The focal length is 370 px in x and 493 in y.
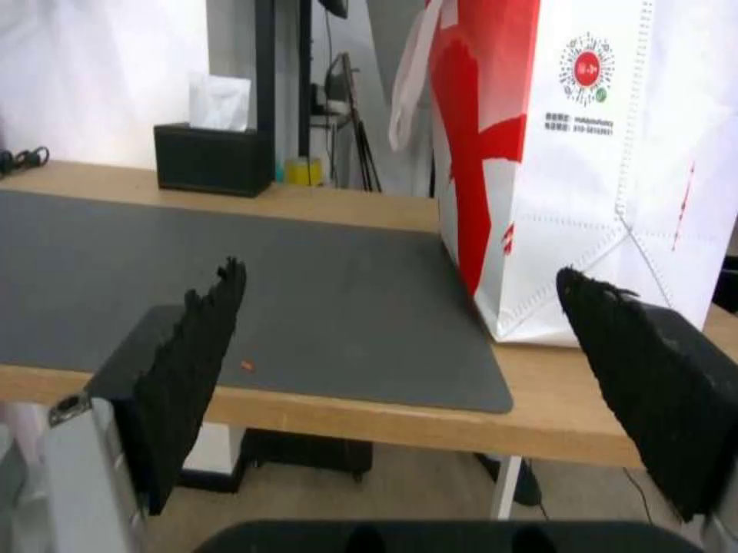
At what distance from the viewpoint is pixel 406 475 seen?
1352mm

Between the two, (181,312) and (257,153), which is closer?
(181,312)

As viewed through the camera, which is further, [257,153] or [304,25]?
[304,25]

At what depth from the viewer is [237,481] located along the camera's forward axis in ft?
4.113

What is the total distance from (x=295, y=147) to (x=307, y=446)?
83.6 cm

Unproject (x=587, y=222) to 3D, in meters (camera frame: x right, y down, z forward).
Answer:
(0.192, -0.036, 0.330)

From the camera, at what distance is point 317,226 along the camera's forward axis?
0.623 m

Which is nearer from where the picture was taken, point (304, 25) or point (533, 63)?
point (533, 63)

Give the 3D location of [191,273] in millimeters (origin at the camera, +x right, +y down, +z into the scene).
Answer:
(-216, -3, 451)

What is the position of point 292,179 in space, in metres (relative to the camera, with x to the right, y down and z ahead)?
(-0.235, -0.220, 1.126)

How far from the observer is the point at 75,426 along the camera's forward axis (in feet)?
0.225

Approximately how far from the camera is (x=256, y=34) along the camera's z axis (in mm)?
959

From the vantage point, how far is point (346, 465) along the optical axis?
1.342m

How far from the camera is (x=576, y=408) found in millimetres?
303

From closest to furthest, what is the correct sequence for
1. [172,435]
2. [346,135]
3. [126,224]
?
[172,435]
[126,224]
[346,135]

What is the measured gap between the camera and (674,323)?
0.303 feet

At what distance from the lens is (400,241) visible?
59.7 cm

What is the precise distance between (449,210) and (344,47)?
2.691m

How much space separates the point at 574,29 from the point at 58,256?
1.939ft

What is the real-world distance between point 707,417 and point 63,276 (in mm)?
542

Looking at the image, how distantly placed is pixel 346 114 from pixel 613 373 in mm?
2532

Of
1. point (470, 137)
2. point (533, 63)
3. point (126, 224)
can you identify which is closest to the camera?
point (533, 63)

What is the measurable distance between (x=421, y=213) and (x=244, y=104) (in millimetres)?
412
